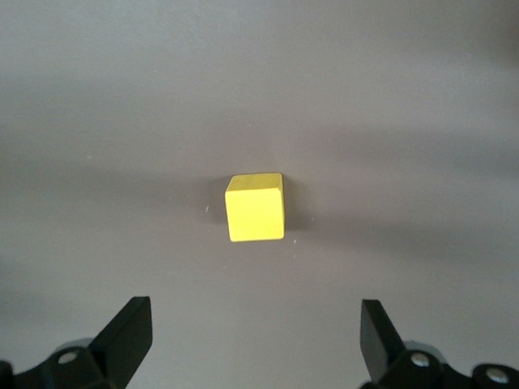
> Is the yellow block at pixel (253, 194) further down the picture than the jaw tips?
no
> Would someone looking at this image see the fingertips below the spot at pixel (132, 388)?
no
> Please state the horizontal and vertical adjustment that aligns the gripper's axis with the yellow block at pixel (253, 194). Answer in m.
left: 0.014 metres, up: 0.028 metres
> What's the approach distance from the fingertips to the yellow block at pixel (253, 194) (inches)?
6.1 inches
